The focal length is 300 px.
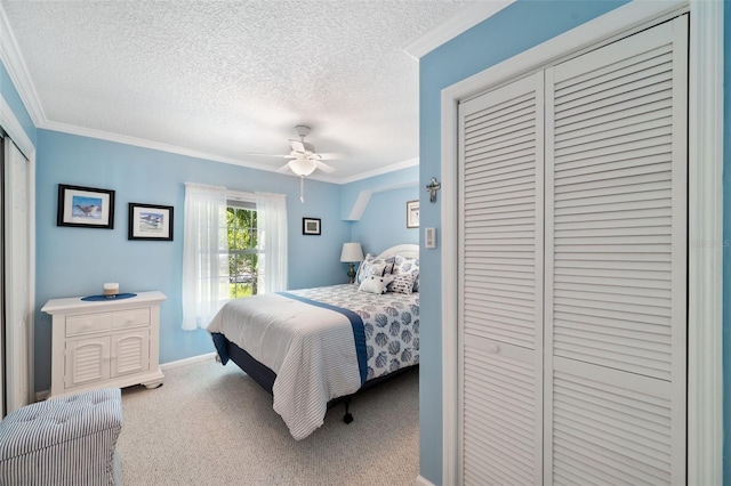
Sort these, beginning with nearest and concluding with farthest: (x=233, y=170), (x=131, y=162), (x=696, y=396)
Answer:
(x=696, y=396) < (x=131, y=162) < (x=233, y=170)

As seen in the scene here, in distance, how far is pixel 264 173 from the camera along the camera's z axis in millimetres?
4113

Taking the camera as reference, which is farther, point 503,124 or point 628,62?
point 503,124

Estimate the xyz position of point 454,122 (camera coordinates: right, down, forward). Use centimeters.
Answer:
(44, -60, 149)

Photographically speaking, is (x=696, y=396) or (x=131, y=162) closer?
(x=696, y=396)

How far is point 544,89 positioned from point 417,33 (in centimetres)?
72

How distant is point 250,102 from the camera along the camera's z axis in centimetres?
227

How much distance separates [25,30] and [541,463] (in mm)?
3161

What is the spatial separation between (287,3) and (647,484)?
2.29 meters

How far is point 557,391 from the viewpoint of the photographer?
1.16 meters

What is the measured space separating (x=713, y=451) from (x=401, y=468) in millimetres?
1491

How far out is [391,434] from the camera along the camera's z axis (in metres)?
2.19

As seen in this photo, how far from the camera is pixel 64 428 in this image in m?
1.40

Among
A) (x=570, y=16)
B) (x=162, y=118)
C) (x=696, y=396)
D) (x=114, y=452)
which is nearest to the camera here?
(x=696, y=396)

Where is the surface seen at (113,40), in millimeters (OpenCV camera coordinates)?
(-1351, -1087, 1604)

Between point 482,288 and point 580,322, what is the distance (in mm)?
392

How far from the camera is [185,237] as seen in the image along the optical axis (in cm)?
341

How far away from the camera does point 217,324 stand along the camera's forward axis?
121 inches

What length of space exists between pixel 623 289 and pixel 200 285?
3.77 meters

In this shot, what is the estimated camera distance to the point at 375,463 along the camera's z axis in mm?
1890

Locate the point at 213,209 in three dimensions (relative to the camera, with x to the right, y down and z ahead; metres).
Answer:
(-1.84, -0.41, 3.60)

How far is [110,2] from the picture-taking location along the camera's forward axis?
136 centimetres

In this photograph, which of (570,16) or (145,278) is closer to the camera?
(570,16)
